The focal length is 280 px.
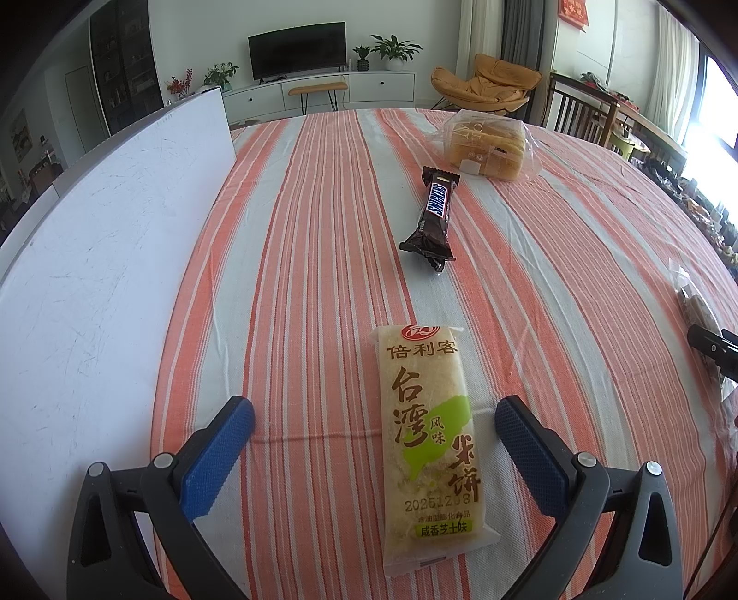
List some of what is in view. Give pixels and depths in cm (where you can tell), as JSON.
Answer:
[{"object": "bagged bread loaf", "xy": [485, 147], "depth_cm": 20.4}, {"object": "large white board", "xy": [92, 258]}, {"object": "pale yellow rice cake packet", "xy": [426, 443], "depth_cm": 8.9}]

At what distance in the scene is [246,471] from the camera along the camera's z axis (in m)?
0.096

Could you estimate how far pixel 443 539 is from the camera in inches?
2.77

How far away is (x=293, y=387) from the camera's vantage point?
0.119 meters

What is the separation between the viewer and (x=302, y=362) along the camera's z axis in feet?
0.414

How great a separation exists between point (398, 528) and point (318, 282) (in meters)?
0.126

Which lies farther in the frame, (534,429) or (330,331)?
(330,331)

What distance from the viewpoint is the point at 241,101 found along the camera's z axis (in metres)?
1.807

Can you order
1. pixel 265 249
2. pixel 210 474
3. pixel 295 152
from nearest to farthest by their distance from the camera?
pixel 210 474, pixel 265 249, pixel 295 152

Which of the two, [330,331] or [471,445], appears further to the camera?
[330,331]

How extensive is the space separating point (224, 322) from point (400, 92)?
9.105 ft

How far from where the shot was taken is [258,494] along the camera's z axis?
0.090 metres

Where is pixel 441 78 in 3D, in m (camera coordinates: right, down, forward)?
(0.478, -1.670, 1.420)

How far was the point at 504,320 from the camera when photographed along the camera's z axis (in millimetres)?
139

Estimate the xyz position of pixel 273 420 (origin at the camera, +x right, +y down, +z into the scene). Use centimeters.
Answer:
(-4.2, 4.4, 11.0)

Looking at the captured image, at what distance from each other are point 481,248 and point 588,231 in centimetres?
13.2

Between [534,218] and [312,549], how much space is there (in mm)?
261

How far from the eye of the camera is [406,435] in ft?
0.301
